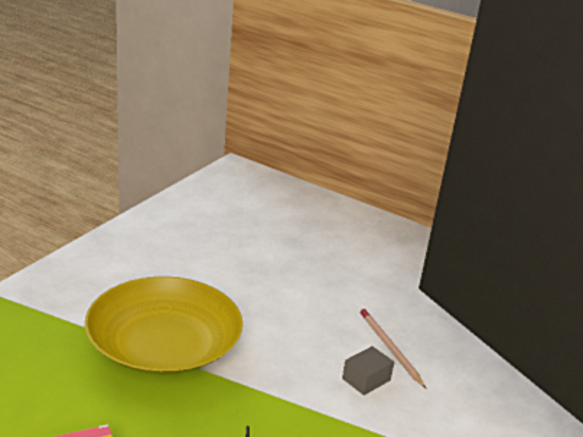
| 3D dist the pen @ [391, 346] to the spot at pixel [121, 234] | 15 inches. |
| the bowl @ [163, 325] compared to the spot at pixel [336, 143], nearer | The bowl @ [163, 325]. |
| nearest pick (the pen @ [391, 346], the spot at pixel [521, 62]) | The spot at pixel [521, 62]. |
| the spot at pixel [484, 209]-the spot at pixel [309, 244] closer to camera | The spot at pixel [484, 209]. |
